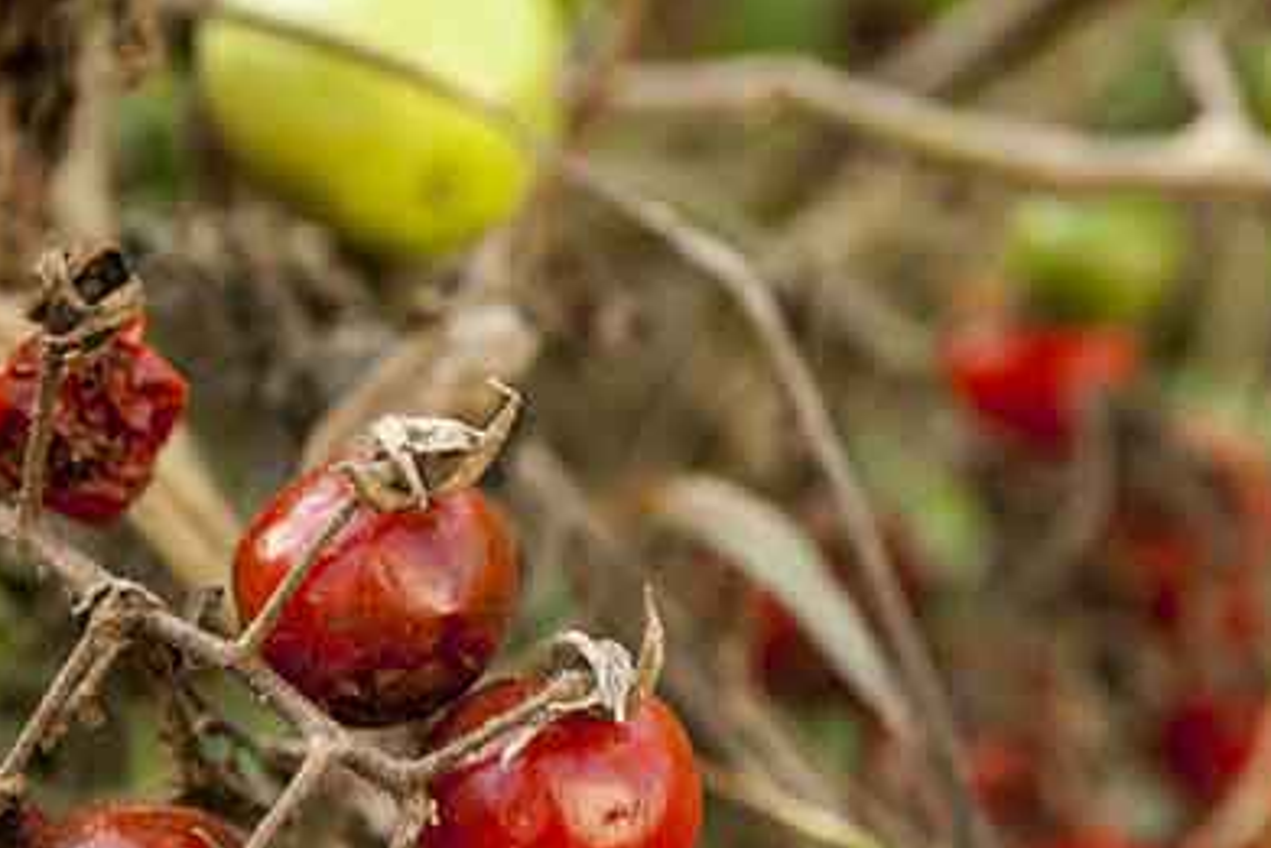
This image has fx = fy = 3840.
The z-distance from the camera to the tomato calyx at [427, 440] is 34 cm.
